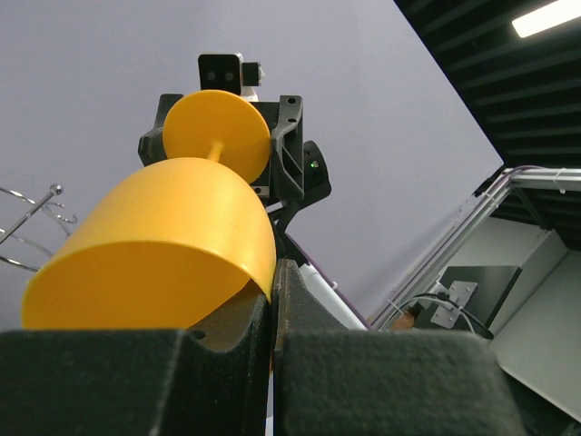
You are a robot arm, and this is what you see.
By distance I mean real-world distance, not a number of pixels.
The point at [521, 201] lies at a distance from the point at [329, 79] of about 3.048 meters.
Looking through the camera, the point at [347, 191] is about 0.739 meters away.
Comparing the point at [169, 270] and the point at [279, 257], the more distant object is the point at [279, 257].
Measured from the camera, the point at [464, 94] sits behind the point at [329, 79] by 1.829 meters.
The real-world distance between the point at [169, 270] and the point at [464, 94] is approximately 2.872 meters.
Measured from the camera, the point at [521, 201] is 3.064 meters away.
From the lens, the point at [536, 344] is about 2.828 meters away.
